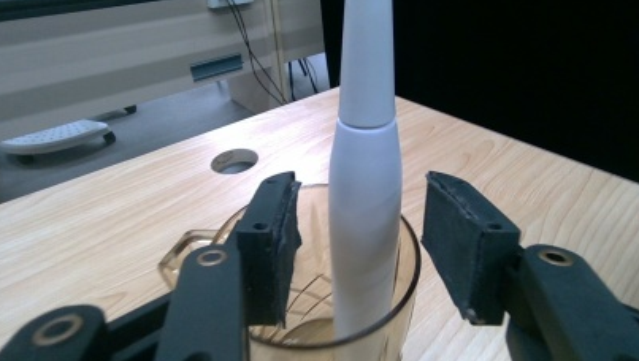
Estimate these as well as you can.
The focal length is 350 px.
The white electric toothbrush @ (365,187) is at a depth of 9.0 cm.
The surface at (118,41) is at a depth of 114.3 cm.
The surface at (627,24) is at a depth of 66.6 cm.
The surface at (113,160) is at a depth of 156.1 cm.
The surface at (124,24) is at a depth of 113.2 cm.
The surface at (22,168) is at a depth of 155.1 cm.
